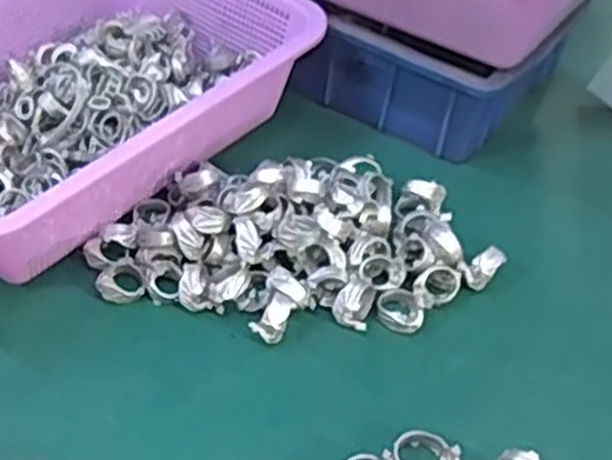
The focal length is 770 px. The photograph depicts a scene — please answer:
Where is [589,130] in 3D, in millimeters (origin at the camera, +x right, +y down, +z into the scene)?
(201, -69, 608)

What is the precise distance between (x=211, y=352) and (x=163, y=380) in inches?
1.31

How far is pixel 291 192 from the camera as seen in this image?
0.486 m

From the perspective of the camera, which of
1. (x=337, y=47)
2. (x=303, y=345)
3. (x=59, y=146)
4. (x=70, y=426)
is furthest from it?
(x=337, y=47)

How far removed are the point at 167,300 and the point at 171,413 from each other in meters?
0.077

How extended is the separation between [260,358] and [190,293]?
5.6 cm

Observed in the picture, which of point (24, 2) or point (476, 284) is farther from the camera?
point (24, 2)

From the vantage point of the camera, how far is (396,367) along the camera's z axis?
1.439ft

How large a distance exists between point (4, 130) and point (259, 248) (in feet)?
0.652

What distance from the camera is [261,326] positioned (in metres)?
0.437

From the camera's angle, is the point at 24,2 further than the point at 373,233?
Yes

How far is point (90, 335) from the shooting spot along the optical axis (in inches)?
17.25

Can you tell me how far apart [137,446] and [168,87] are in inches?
9.98

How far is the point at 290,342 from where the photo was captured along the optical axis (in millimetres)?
444

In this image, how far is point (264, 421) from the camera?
0.406 m

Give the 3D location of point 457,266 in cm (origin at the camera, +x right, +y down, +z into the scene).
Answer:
(8.8, 2.3, 47.6)

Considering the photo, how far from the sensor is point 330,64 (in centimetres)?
57.7

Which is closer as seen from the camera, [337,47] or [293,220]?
[293,220]

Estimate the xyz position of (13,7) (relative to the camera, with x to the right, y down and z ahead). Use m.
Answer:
(-0.217, -0.165, 0.566)

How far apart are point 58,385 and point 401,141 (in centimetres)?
30.4

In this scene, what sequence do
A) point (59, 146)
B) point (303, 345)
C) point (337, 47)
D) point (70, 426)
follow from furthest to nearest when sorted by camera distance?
point (337, 47) > point (59, 146) > point (303, 345) > point (70, 426)

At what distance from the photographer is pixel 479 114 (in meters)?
0.534

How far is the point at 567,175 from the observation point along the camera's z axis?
57.2cm
